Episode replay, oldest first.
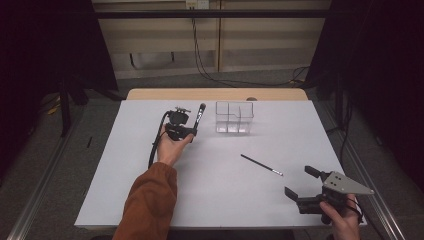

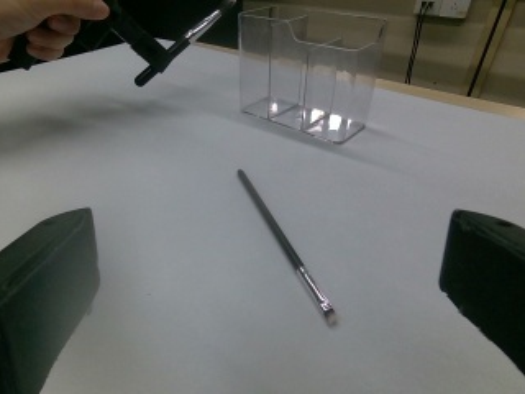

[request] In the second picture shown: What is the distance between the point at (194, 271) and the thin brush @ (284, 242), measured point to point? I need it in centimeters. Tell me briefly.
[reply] Around 5.9 centimeters.
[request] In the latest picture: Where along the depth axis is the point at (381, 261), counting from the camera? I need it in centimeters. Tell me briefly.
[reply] About 21.9 centimeters from the camera.
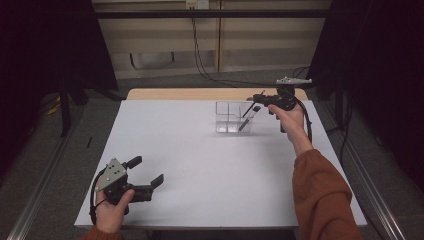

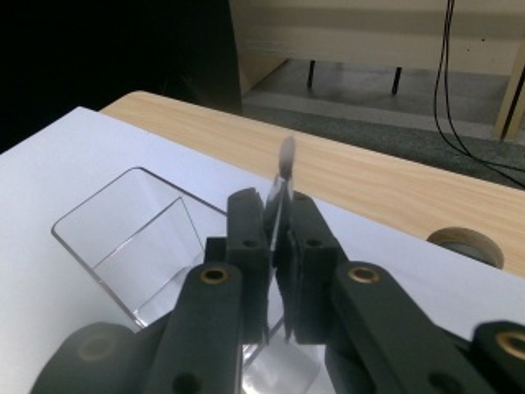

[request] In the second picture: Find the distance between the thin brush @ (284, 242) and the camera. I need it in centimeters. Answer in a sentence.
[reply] The thin brush @ (284, 242) sits about 22.5 centimeters away.
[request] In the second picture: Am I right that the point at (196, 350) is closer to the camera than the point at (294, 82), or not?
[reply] yes
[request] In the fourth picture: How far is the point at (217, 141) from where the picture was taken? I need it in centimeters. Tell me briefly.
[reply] 43.6 centimeters, roughly.
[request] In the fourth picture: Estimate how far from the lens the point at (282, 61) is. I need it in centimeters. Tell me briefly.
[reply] Looks like 211.9 centimeters.
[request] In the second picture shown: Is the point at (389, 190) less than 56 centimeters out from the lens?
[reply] yes
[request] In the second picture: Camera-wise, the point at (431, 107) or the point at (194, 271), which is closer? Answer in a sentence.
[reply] It's the point at (194, 271).
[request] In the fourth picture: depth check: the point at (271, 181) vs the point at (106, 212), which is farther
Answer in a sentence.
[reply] The point at (271, 181) is further away.
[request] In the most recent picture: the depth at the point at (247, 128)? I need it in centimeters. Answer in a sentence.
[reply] That's 44.5 centimeters.
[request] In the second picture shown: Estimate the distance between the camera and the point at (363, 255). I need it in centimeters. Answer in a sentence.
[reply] It's 22.3 centimeters away.
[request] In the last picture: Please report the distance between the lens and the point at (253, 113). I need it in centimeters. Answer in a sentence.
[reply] The depth is 178.2 centimeters.
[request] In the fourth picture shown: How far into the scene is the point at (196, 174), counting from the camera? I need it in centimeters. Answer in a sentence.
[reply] It's 35.7 centimeters away.
